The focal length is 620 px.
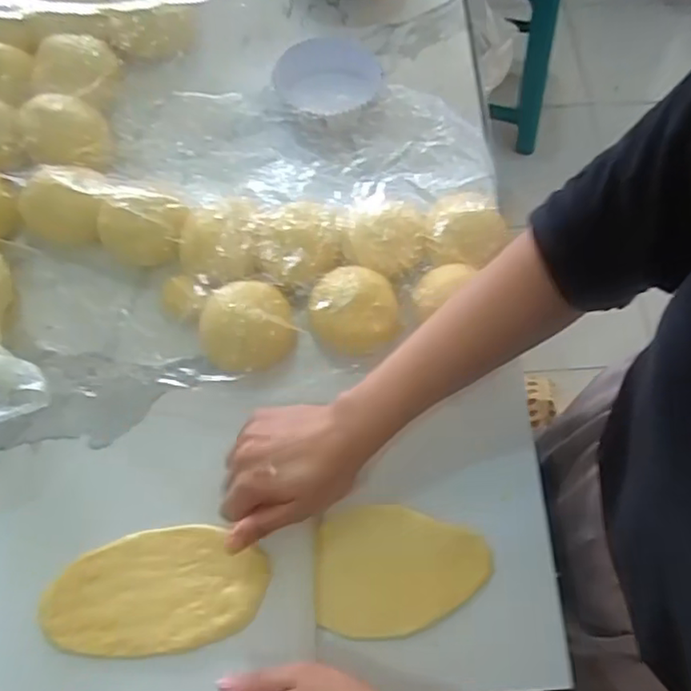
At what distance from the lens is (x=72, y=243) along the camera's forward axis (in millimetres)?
549

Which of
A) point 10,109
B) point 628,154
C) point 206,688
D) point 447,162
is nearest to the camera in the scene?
point 628,154

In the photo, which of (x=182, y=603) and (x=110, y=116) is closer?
(x=182, y=603)

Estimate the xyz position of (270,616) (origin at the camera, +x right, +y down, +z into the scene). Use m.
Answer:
(-0.049, 0.188, 0.420)

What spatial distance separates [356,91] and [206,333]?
277 millimetres

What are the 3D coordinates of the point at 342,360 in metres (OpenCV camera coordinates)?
(0.001, 0.015, 0.480)

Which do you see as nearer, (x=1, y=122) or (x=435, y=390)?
(x=435, y=390)

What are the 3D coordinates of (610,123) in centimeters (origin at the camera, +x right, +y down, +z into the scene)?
(69.9, -56.7, 158.2)

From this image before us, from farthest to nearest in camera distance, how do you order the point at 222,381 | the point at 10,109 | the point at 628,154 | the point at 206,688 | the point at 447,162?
1. the point at 10,109
2. the point at 447,162
3. the point at 222,381
4. the point at 206,688
5. the point at 628,154

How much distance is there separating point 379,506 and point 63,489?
237mm

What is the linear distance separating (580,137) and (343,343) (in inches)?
53.49

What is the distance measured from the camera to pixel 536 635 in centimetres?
39.5

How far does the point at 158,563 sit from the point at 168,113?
377 millimetres

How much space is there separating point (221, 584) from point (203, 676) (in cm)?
5.9

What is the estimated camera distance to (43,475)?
483 mm

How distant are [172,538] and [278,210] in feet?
0.87

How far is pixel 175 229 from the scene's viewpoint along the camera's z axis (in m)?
0.51

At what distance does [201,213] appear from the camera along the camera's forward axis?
1.688 ft

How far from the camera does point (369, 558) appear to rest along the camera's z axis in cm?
43.1

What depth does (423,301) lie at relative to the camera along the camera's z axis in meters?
0.48

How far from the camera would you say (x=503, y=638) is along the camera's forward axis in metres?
0.40

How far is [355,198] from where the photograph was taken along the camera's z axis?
524mm

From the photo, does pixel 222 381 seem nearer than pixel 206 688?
No
